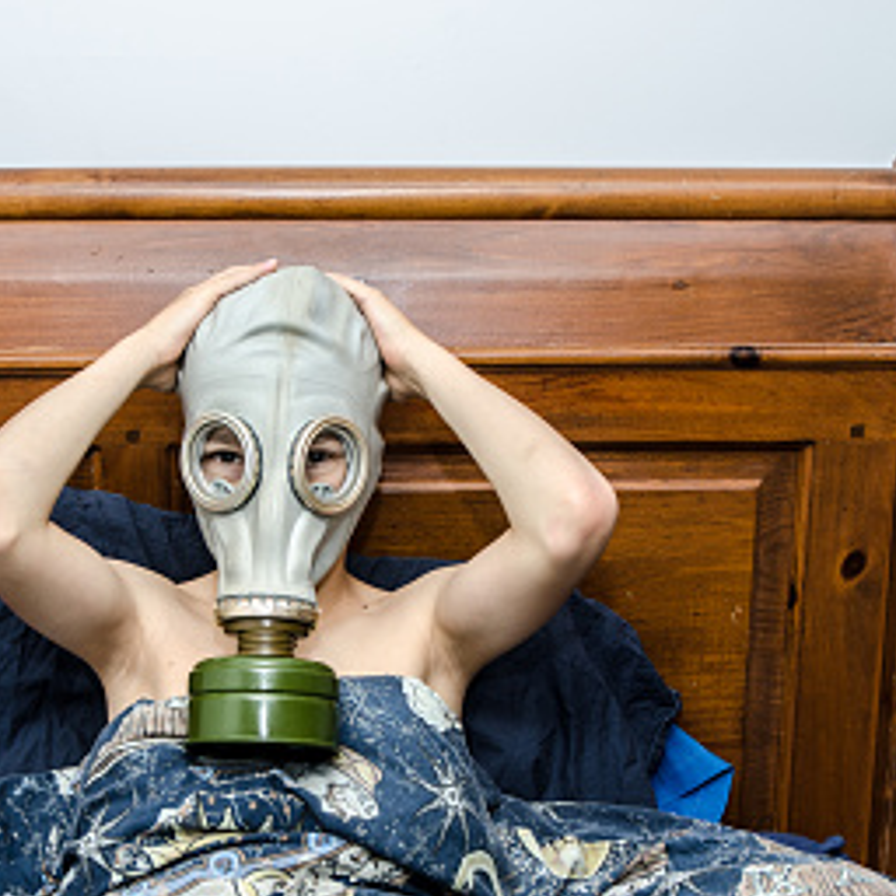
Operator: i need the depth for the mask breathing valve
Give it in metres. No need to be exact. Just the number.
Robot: 1.5
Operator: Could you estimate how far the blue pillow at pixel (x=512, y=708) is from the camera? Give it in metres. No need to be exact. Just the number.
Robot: 1.7
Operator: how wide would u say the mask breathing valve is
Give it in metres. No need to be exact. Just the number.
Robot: 0.1
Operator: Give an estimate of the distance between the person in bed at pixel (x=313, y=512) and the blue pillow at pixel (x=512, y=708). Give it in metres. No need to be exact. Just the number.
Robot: 0.3
